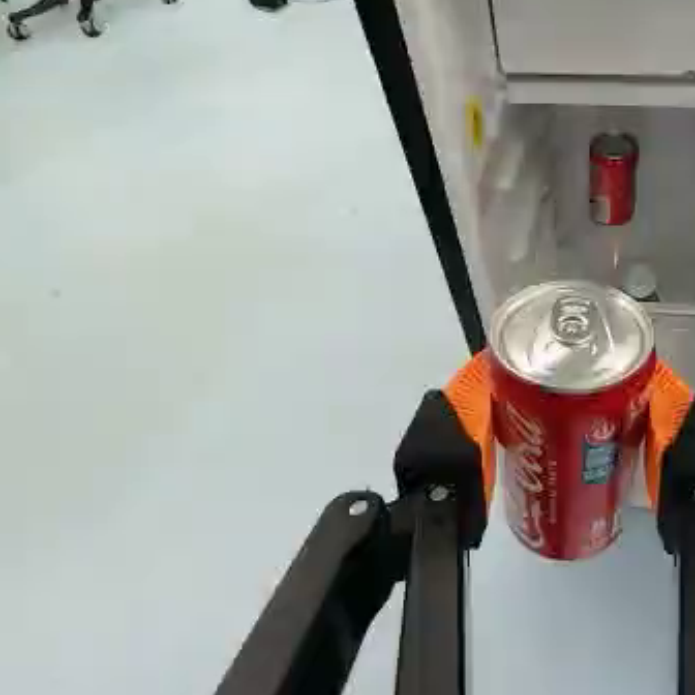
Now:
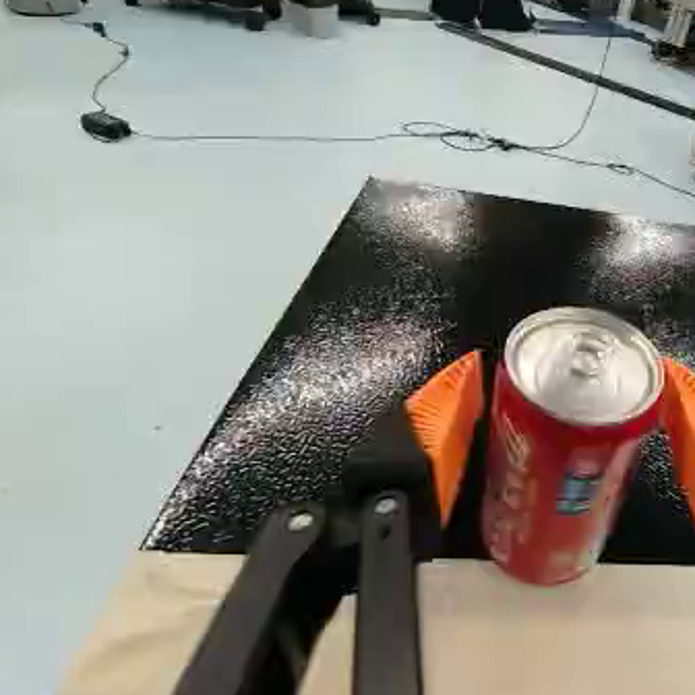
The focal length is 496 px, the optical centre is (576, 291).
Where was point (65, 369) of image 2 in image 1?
[278, 174]
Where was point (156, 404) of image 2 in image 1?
[349, 194]
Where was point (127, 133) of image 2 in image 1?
[284, 1]
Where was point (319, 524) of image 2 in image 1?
on the gripper
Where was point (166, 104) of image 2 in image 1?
out of view
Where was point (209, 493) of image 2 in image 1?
moved
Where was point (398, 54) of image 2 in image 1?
out of view
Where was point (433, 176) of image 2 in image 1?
out of view
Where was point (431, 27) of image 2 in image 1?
out of view
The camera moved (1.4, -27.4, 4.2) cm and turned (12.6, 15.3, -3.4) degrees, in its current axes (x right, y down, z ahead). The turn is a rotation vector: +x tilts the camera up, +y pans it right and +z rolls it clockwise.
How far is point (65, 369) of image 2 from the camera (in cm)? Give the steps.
Same point in image 1: (278, 174)
Lens distortion: too large to triangulate
Depth by eye ≈ 108.5 cm
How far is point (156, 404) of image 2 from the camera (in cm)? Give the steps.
Same point in image 1: (349, 194)
Lens distortion: small
Corrected for the turn = (349, 194) rotated by (-12.6, -15.3, 3.4) degrees = (174, 278)
Parallax in y = 278 - 404 = -126 px
Pixels from centre = 278 - 291 = -13 px
Depth = (focal length * move down - pixels from centre * move ahead) / parallax = (496 * (-27.4) - (-13) * 4.2) / (-126) = (-13590.4 - (-54.6)) / (-126) = -13535.8 / (-126) = 107.4 cm
